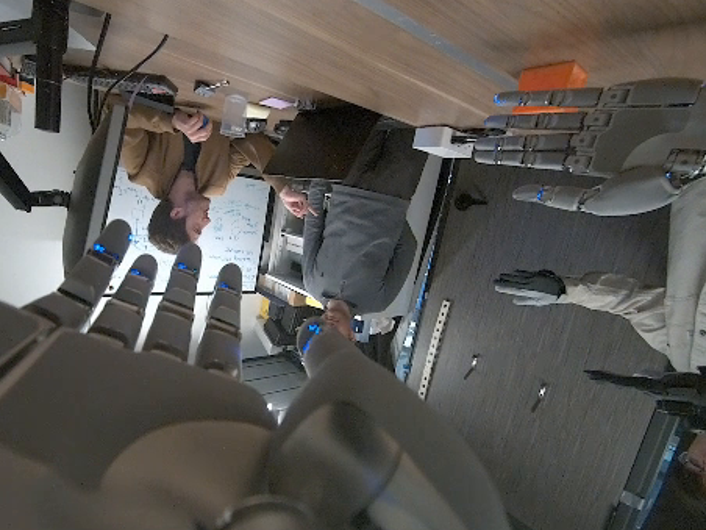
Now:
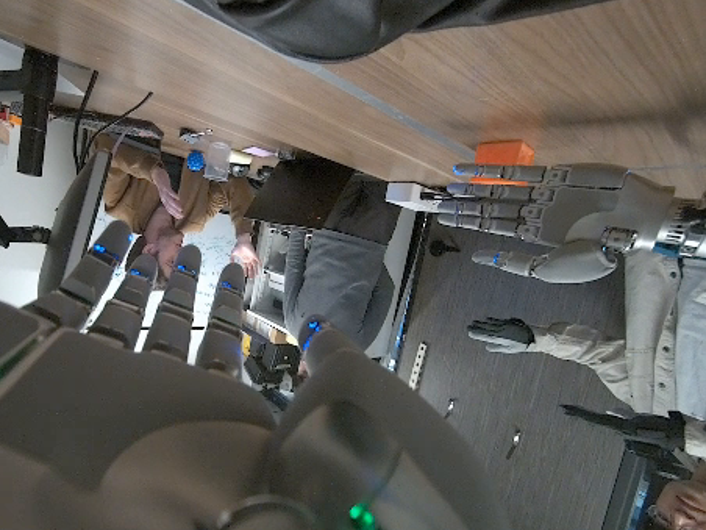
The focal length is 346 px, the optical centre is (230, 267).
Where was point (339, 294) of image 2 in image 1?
[360, 252]
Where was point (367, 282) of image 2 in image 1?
[389, 239]
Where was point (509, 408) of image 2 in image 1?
[536, 362]
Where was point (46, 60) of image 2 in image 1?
[55, 5]
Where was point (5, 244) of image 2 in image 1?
[28, 208]
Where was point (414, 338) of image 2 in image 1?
[437, 295]
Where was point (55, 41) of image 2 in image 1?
out of view
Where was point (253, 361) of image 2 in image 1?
[273, 325]
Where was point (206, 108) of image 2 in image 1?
[225, 50]
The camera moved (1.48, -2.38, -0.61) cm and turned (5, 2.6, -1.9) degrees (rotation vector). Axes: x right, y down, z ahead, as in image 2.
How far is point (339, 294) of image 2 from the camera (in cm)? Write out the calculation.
In image 1: (360, 252)
Lens distortion: small
With the camera's turn undone = (360, 252) rotated by (-5, -2.6, 1.9) degrees = (342, 286)
Disparity in y = 286 − 294 = -8 px, too small to triangulate
Estimated depth ≈ 173.9 cm
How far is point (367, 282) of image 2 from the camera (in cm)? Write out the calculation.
In image 1: (389, 239)
Lens distortion: small
With the camera's turn undone = (389, 239) rotated by (-5, -2.6, 1.9) degrees = (370, 274)
Disparity in y = 274 − 282 = -8 px, too small to triangulate
Estimated depth ≈ 175.0 cm
